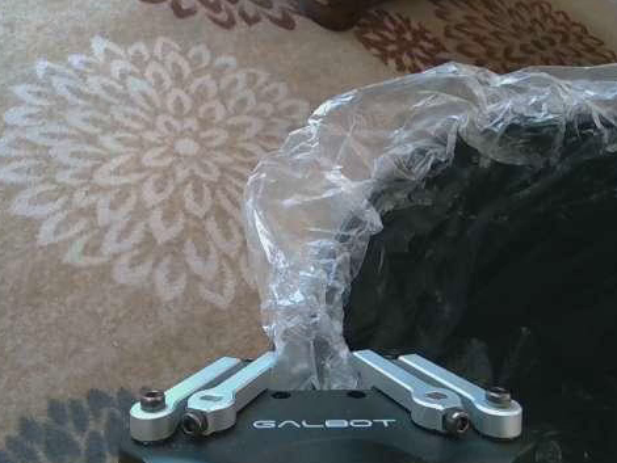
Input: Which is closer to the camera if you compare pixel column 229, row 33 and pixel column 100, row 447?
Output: pixel column 100, row 447
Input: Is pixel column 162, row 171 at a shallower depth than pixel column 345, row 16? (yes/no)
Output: yes
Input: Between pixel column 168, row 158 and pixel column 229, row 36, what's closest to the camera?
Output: pixel column 168, row 158
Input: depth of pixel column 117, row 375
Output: 0.483 meters
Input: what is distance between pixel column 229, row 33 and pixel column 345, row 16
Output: 0.234 meters
